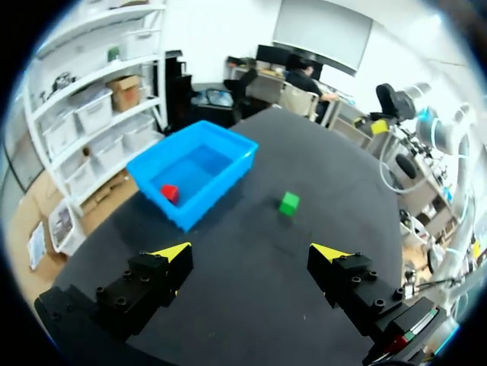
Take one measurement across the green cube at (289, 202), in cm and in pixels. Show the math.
Physical size ~ 4.8 cm
Endpoints: (283, 214), (294, 193)
Size in the image = sqrt((294 - 283)**2 + (214 - 193)**2) = 24 px
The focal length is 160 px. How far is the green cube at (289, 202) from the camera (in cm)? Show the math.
Depth = focal length * physical size / size in the image = 160 * 4.8 / 24 = 32.0 cm
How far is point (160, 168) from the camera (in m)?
0.319
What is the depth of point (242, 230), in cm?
27.7
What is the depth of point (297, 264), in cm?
24.8
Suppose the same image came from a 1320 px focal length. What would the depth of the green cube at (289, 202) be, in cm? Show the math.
Depth = focal length * physical size / size in the image = 1320 * 4.8 / 24 = 264.0 cm
